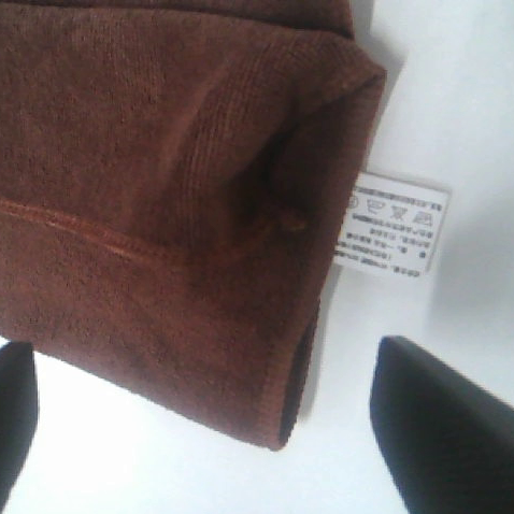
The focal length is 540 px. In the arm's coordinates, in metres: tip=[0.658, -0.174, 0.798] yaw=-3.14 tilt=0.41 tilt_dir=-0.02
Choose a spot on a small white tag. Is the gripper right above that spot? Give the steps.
Small white tag: at (397, 226)
Where the gripper would land: (246, 316)
Offset right in the image ≈ 0.035 m
Offset up in the image ≈ 0.026 m
Image right, in the arm's axes = (cos(yaw), sin(yaw)) = (cos(-3.14), sin(-3.14)) = (-1.000, -0.002)
Image up, in the arm's axes = (-sin(yaw), cos(yaw)) = (0.002, -1.000)
Move = offset right · image right + offset up · image up = 0.035 · (-1.000, -0.002) + 0.026 · (0.002, -1.000) = (-0.035, -0.026) m
Goal = tip + move = (0.658, -0.174) + (-0.035, -0.026) = (0.623, -0.200) m
Distance to move = √((-0.035)² + (-0.026)²) = 0.044 m
Lined up (within 0.02 m)? 0.044 ≥ 0.02, so no
